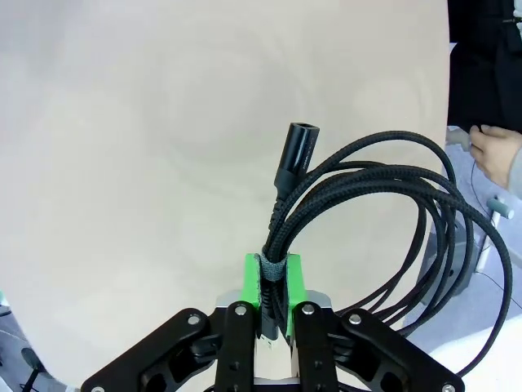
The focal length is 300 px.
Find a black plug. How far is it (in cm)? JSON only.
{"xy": [294, 154], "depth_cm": 12.2}
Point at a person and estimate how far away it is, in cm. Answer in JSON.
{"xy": [499, 158], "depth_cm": 31.7}
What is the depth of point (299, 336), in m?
0.089
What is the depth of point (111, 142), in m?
0.247
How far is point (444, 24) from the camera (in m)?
0.217
